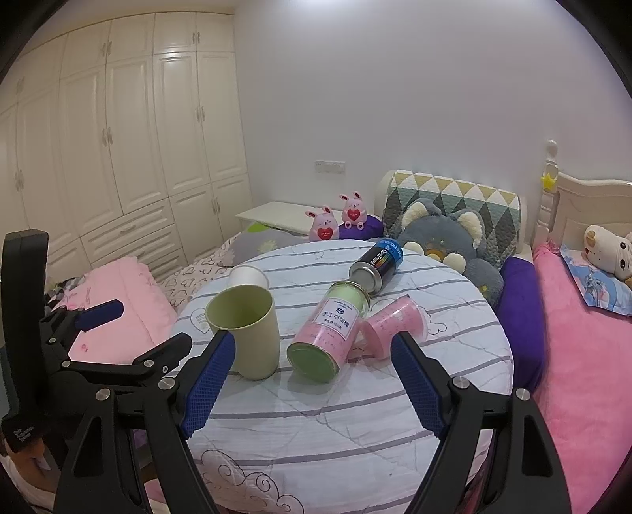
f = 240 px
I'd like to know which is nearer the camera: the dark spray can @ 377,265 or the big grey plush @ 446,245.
Closer: the dark spray can
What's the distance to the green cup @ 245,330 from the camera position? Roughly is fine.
The camera is 229 millimetres from the green cup @ 245,330.
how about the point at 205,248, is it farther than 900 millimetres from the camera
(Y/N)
Y
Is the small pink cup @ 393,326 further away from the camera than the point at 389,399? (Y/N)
Y
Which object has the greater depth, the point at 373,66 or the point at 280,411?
The point at 373,66 is the more distant one.
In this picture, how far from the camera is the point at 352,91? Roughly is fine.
It's roughly 1125 millimetres from the lens.
